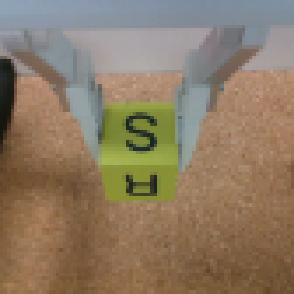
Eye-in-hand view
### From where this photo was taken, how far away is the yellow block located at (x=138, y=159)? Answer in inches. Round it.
7 in

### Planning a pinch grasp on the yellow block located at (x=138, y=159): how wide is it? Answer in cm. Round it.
3 cm

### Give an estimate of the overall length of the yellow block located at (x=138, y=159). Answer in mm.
48 mm

